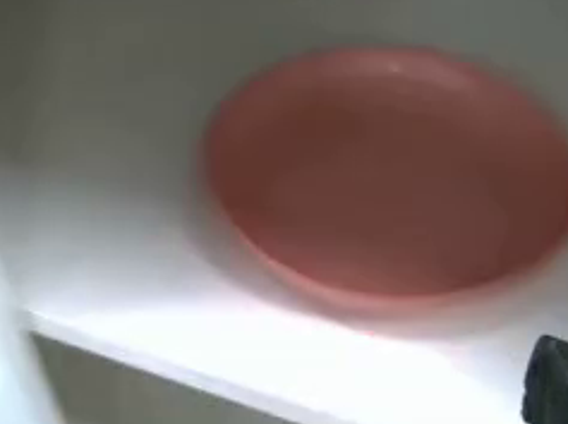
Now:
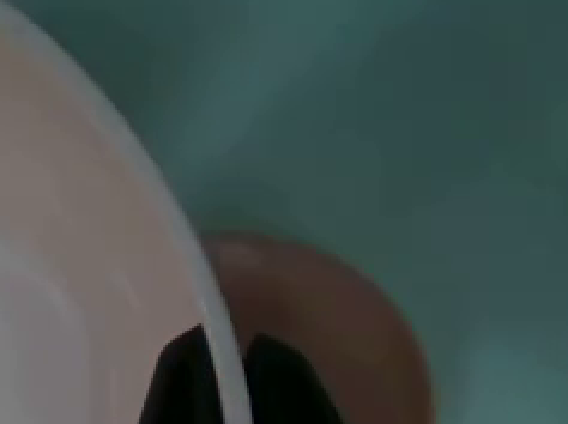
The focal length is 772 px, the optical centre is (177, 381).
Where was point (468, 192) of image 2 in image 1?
out of view
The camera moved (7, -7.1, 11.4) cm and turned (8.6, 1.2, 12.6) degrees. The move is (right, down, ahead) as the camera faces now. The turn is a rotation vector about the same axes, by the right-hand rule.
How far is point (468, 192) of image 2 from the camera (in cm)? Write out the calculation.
Match in image 1: out of view, so can't triangulate
Depth ≈ 28.0 cm
